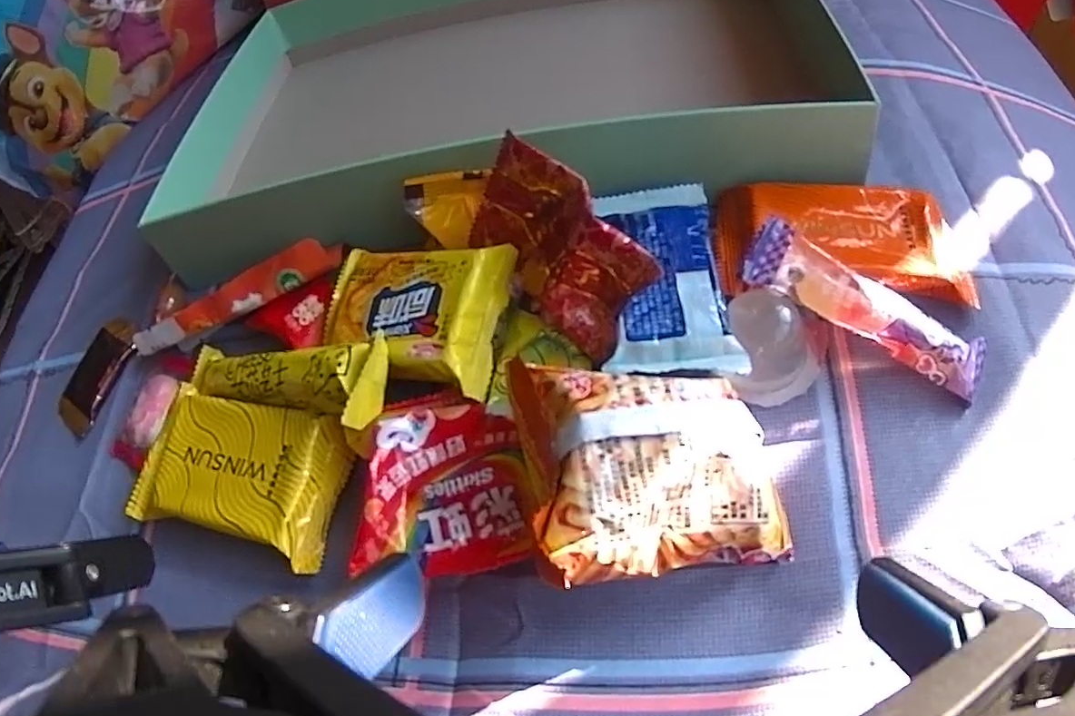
Against the shallow green-walled box at <654, 56>, in depth from the camera, the orange puffed snack bag at <648, 474> is closer.
The orange puffed snack bag at <648, 474> is the target; the vertical direction the shallow green-walled box at <654, 56> needs to travel in the image is down.
